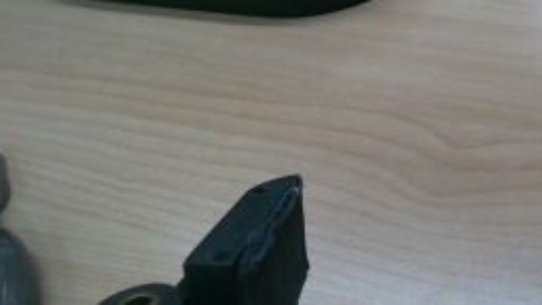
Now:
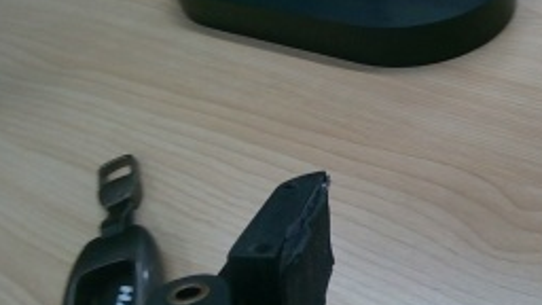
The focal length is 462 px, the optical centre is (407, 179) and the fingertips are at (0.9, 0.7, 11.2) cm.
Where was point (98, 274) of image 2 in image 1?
out of view
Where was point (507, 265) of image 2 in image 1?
[447, 212]
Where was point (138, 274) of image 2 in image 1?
out of view
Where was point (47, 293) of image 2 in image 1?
out of view
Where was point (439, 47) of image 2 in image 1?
out of view
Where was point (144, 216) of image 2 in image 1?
[11, 218]
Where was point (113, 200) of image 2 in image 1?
out of view
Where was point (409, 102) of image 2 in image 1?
[323, 51]
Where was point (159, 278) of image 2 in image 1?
[31, 287]
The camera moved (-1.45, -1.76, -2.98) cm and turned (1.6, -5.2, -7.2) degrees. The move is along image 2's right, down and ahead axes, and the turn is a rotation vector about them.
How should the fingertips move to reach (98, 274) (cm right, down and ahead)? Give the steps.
In image 1: out of view, so can't triangulate
Depth ~ 20.1 cm
Right of the camera ~ -13.6 cm
Down from the camera ~ 4.2 cm
Offset = (right, down, depth) - fingertips = (-13.6, 4.2, 20.1) - (0.9, 0.7, 11.2) = (-14.5, 3.5, 8.9) cm
Between the fingers? no
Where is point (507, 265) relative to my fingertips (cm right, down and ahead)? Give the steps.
In image 1: (447, 212)
Lens distortion: small
With the camera's turn undone = (447, 212) rotated by (-1.6, 5.2, 7.2) degrees = (484, 233)
Parallax in y = 233 - 265 = -32 px
Pixels from centre = 233 - 179 = 54 px
Depth = (focal length * move down - pixels from centre * move ahead) / parallax = (462 * (-1.76) - 54 * (-2.98)) / (-32) = (-813.12 - (-160.92)) / (-32) = -652.2 / (-32) = 20.4 cm
Right of the camera = (x - centre x) * depth / focal length = (507 - 407) * 20.4 / 462 = 4.4 cm
Down from the camera = (y - centre y) * depth / focal length = (265 - 179) * 20.4 / 462 = 3.8 cm
Offset = (right, down, depth) - fingertips = (4.4, 3.8, 20.4) - (0.9, 0.7, 11.2) = (3.5, 3.1, 9.2) cm
Between the fingers? no
